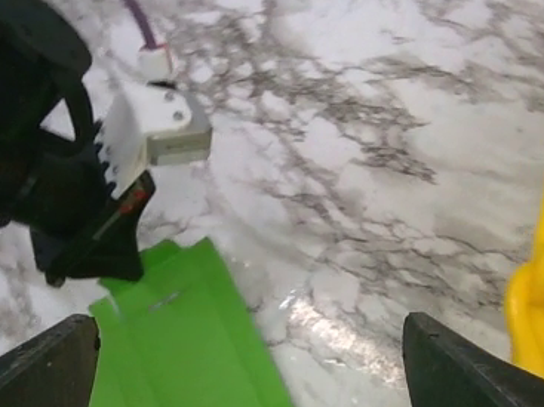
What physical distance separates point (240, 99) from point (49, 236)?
0.818 feet

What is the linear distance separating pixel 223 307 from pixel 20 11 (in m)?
0.262

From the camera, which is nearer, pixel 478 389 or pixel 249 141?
pixel 478 389

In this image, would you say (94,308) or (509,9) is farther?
(509,9)

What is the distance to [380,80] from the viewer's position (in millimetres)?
534

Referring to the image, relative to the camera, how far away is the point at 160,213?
20.96 inches

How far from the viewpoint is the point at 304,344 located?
447mm

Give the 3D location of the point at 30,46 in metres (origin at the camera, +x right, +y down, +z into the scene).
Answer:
(-0.115, -0.075, 0.282)

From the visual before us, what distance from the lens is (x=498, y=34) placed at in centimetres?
52.4

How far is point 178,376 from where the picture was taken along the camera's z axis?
45.0cm

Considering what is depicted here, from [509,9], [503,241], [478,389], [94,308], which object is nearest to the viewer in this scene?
[478,389]

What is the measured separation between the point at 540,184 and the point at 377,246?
0.443ft

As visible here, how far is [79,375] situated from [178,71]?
19.73 inches

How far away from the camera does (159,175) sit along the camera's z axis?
1.808 ft

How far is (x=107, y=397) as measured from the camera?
0.465 metres

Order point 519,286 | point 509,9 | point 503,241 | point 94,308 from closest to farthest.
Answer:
point 519,286 → point 503,241 → point 94,308 → point 509,9

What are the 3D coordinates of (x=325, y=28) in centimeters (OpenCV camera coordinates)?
(5.1, -16.8, 57.6)

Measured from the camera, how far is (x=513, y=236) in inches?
17.44

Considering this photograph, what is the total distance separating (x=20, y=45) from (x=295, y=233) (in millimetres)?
271

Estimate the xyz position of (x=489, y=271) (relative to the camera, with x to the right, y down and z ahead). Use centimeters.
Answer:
(16.4, 5.2, 43.5)

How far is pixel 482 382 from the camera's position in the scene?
9.4 centimetres

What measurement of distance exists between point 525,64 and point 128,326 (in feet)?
1.321

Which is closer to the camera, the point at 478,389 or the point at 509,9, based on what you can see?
the point at 478,389
